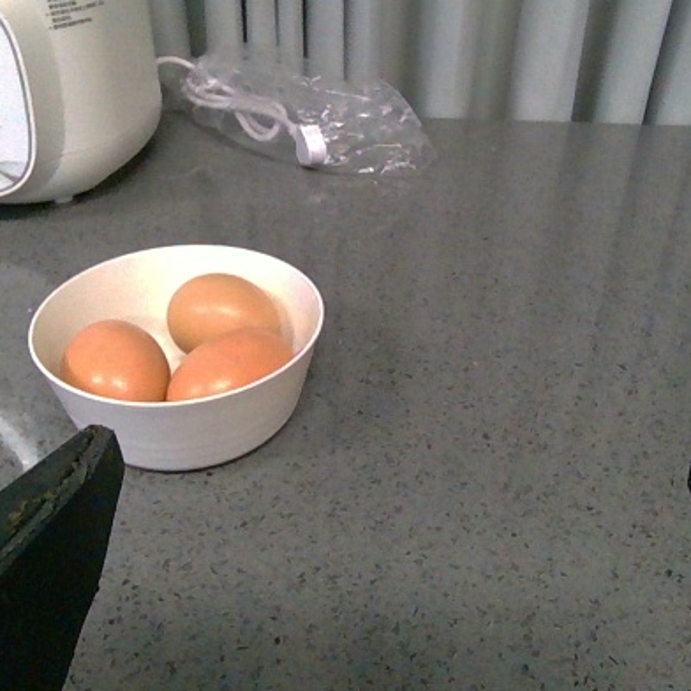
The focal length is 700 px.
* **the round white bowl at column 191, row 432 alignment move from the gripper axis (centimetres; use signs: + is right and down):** -6.1, 10.2
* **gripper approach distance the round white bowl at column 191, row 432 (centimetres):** 11.8
